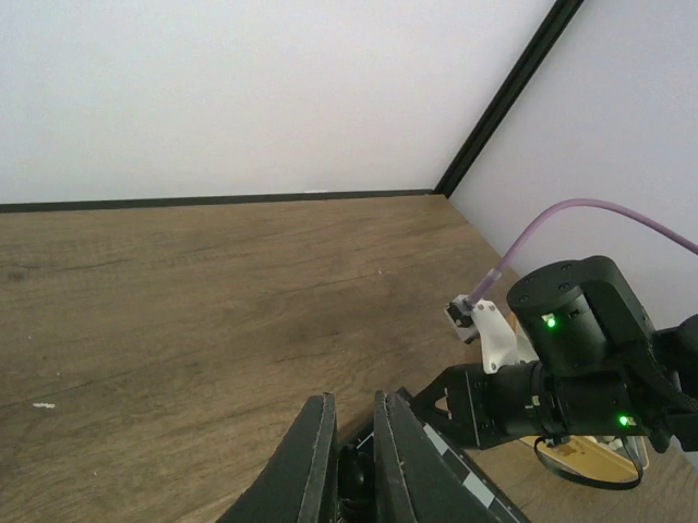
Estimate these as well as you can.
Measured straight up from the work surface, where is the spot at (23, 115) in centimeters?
9.6
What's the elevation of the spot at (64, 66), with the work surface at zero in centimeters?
15.3
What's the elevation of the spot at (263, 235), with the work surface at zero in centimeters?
0.0
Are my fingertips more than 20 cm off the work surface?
Yes
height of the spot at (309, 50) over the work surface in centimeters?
21.7
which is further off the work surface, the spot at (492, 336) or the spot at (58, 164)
spot at (492, 336)
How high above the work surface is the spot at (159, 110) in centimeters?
11.5
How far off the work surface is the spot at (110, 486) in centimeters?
0.0
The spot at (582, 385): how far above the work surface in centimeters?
21.0
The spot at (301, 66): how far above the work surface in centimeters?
19.5
